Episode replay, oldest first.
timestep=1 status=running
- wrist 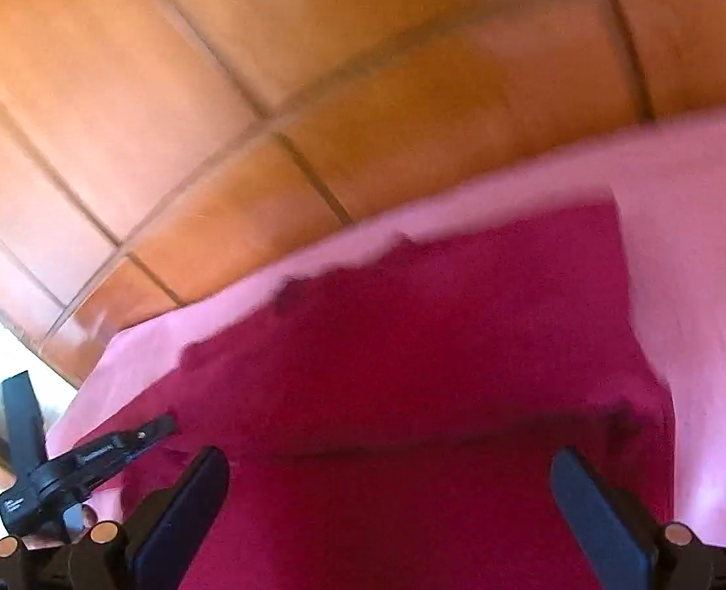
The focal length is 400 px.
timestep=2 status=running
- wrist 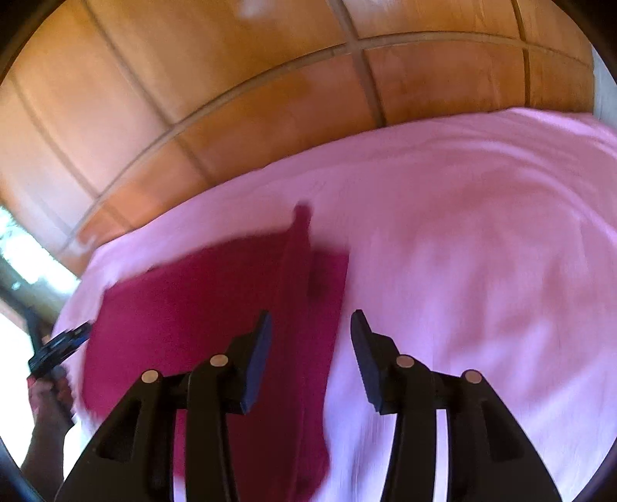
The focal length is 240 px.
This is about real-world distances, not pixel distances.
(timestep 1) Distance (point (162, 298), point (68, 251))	24 centimetres
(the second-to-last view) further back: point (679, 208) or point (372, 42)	point (372, 42)
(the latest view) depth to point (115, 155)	41 centimetres
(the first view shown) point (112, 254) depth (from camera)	65 centimetres
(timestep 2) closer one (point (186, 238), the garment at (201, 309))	the garment at (201, 309)
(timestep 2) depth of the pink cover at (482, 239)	16 centimetres
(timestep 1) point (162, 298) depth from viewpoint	72 centimetres
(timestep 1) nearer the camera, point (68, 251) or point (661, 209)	point (661, 209)
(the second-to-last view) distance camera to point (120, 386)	65 centimetres
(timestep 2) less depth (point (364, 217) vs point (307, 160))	point (364, 217)
